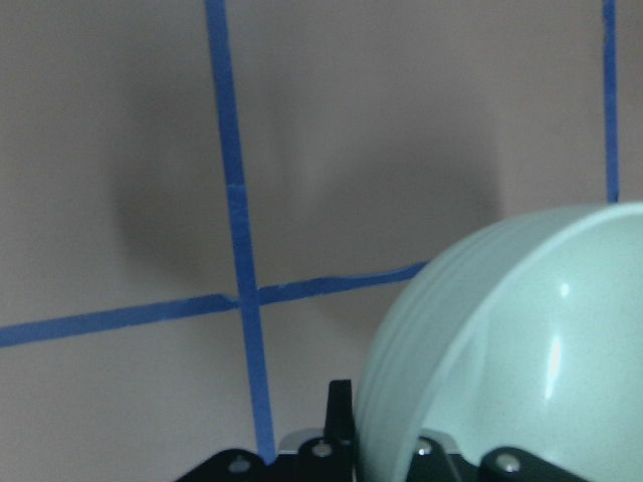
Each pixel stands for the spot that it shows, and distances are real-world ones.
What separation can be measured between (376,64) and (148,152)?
12.9 centimetres

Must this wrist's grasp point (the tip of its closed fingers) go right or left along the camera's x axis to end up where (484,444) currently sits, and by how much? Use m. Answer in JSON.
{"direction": "right", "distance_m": 0.047}

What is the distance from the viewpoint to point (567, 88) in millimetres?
287

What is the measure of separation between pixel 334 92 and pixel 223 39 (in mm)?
62

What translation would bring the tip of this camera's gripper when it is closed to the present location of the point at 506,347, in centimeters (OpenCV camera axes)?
(5.3, -2.0, 0.7)

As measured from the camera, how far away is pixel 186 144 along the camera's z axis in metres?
0.234

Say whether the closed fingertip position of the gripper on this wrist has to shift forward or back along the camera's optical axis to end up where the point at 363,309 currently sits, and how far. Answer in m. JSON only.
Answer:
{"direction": "forward", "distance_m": 0.104}

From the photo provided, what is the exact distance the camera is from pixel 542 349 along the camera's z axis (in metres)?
0.168

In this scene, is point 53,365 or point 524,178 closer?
point 53,365

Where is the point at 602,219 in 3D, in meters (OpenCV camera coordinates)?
(0.070, -0.006, 0.117)

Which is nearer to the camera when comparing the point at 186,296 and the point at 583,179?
the point at 186,296

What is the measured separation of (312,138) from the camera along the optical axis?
9.83 inches

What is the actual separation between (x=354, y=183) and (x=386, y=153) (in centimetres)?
2.5

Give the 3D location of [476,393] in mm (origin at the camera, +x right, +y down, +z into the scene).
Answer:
(55, 55, 170)

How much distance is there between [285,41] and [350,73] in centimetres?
3.8

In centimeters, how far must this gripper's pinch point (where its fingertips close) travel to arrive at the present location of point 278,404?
10.7

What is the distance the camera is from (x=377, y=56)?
0.834 feet

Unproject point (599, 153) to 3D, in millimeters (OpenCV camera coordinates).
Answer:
(176, -58, 298)

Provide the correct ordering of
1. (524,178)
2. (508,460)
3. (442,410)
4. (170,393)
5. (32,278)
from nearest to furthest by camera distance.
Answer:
(508,460) → (442,410) → (32,278) → (170,393) → (524,178)

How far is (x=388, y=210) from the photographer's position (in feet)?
0.869

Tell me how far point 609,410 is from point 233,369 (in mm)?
173

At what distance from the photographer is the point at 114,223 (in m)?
0.229

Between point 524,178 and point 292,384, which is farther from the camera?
point 524,178

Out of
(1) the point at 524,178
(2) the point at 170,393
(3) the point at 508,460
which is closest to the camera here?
(3) the point at 508,460

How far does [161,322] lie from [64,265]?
0.053 metres

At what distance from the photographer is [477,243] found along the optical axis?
0.439 ft

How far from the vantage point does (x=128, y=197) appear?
0.752ft
